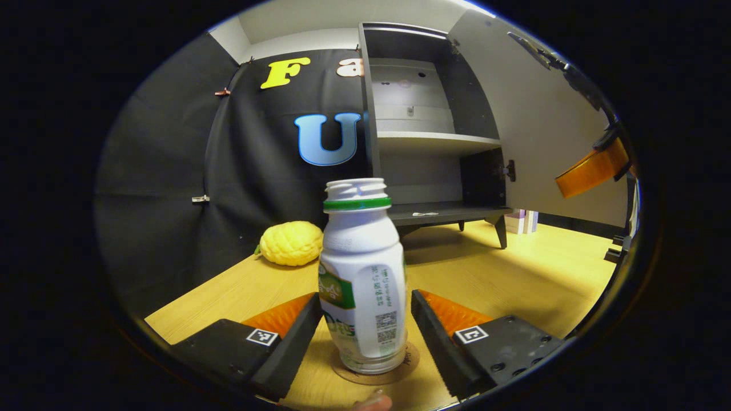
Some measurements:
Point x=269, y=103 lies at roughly 737 mm from the camera.
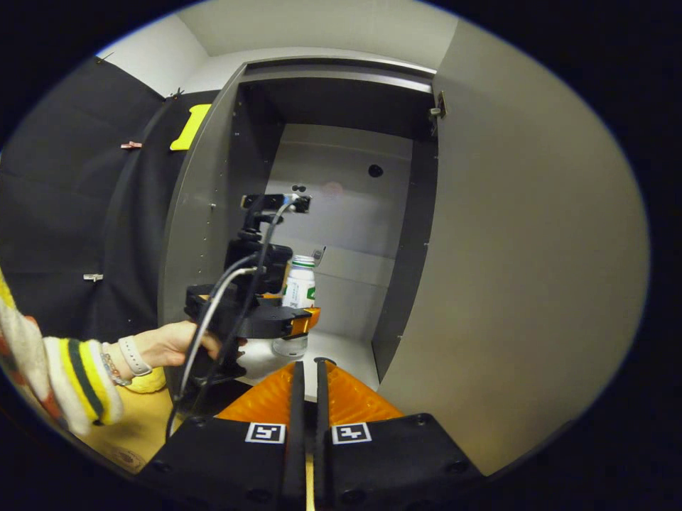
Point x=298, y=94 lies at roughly 355 mm from the camera.
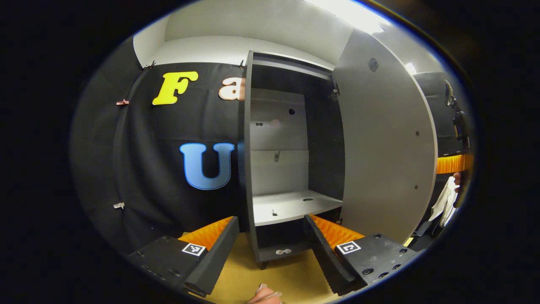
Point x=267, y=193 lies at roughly 645 mm from the camera.
